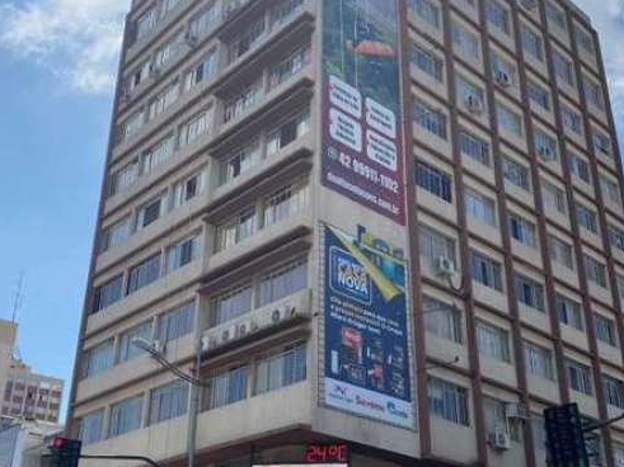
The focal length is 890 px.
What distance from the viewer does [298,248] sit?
32.1m

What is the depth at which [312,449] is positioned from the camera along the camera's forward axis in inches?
1152

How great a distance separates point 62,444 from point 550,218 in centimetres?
2704

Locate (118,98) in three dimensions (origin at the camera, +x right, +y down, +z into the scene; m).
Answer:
(-11.06, -7.75, 50.91)

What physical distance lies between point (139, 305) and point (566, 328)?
19.6m

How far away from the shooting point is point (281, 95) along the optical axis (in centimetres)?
3593

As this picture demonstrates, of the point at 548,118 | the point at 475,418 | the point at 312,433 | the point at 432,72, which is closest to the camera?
the point at 312,433

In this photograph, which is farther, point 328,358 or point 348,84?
point 348,84

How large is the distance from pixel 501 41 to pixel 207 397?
80.9 ft

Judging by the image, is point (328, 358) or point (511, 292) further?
point (511, 292)

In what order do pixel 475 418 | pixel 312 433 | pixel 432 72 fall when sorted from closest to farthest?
pixel 312 433 → pixel 475 418 → pixel 432 72

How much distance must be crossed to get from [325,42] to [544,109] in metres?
17.3

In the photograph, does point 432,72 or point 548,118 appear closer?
point 432,72

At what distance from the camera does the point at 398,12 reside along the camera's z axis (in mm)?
39612

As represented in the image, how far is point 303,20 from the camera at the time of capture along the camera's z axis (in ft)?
120

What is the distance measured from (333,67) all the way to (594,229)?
20.0m

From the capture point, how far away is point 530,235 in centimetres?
4248

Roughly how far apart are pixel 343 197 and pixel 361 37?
26.3 ft

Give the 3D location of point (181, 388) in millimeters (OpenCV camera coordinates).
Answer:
(-5249, 6241, 35785)

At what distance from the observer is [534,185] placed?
44.1 meters

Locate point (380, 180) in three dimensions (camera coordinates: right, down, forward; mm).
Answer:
(2658, -2045, 34712)

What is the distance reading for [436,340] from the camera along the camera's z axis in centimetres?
3375

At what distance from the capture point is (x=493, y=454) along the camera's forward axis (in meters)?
33.6
